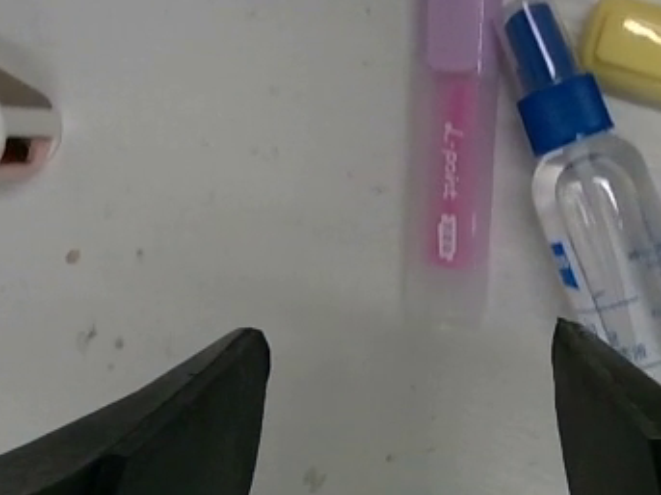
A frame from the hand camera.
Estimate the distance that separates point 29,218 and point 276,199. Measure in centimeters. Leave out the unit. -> 8.7
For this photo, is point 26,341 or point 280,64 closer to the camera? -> point 280,64
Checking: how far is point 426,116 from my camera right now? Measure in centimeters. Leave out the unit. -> 22.5
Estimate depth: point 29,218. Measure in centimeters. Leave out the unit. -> 26.8
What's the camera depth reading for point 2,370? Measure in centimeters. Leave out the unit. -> 27.8
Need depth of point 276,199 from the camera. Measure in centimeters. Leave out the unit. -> 24.2
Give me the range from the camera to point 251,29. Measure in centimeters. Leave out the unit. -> 23.8
